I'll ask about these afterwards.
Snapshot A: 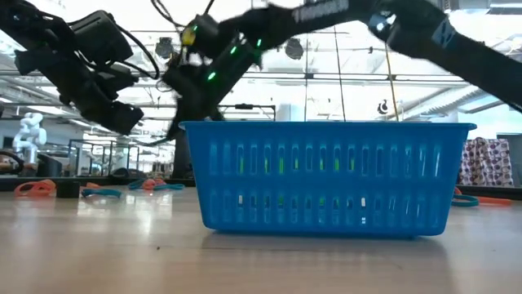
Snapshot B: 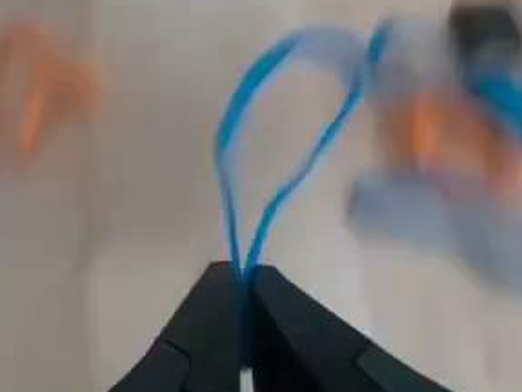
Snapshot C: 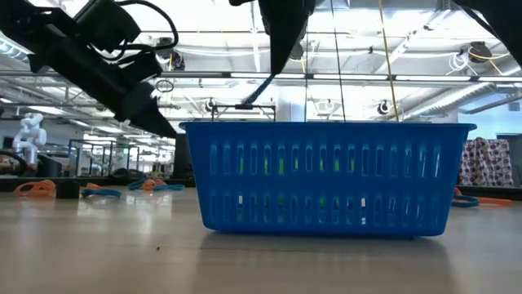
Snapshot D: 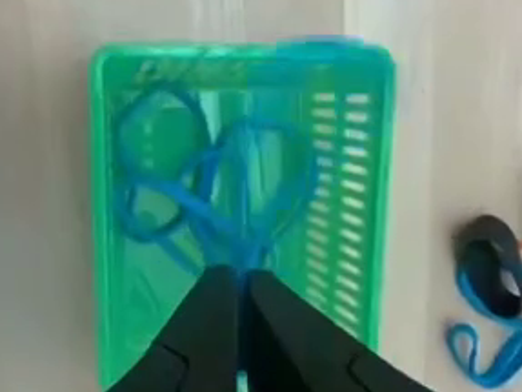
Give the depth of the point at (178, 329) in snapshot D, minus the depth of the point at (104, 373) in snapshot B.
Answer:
-11.2 cm
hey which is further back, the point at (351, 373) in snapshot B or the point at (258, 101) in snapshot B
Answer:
the point at (258, 101) in snapshot B
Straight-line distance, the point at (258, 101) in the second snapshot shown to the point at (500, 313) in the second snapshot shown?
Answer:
approximately 11.2 cm
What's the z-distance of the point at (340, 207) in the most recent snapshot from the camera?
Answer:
approximately 25.8 cm
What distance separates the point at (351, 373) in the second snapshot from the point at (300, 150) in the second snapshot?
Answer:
approximately 15.6 cm
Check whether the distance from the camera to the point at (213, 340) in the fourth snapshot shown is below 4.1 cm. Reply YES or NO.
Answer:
NO
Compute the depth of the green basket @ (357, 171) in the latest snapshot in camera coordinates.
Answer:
approximately 24.7 cm
